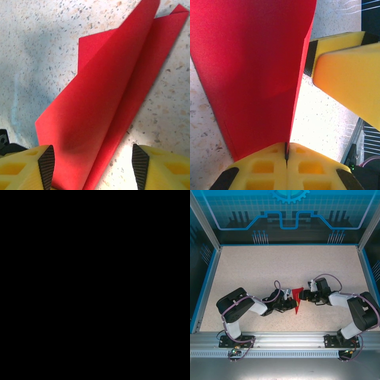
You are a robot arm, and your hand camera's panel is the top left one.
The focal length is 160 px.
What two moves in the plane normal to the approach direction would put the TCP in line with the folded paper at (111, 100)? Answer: 10 mm right, 29 mm up.
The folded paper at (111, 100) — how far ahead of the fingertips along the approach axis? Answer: 11 mm.
